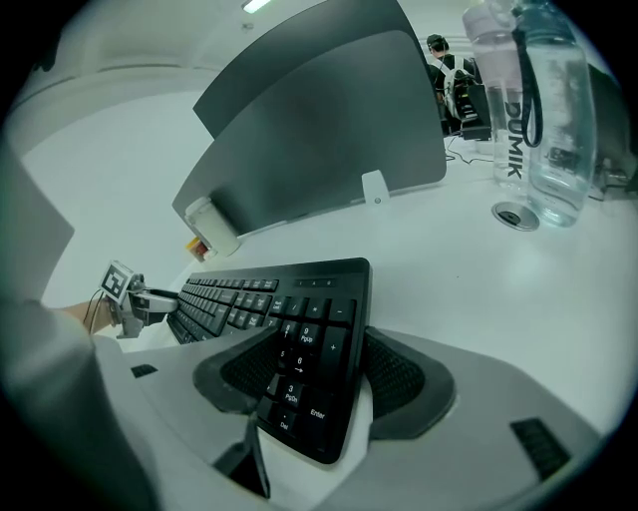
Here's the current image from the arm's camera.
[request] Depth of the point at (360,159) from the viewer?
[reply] The point at (360,159) sits about 21.2cm away.
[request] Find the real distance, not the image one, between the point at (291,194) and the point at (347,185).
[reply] roughly 11.7cm
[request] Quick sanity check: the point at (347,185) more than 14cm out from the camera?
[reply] yes
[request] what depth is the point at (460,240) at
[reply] Roughly 12.7cm from the viewpoint.
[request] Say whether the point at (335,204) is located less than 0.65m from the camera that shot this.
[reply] yes
